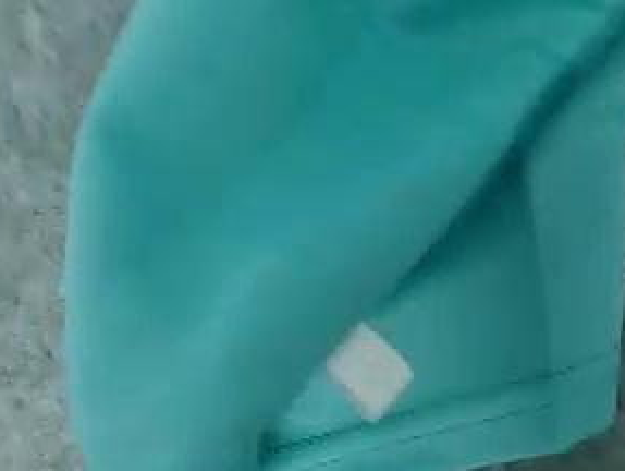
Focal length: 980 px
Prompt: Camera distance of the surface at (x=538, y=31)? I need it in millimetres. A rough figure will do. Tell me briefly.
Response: Approximately 199 millimeters.

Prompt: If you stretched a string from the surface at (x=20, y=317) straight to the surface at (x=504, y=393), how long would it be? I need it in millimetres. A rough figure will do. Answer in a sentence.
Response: I'd say 117 millimeters.

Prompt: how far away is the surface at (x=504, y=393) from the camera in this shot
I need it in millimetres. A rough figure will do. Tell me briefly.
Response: 218 millimeters from the camera.

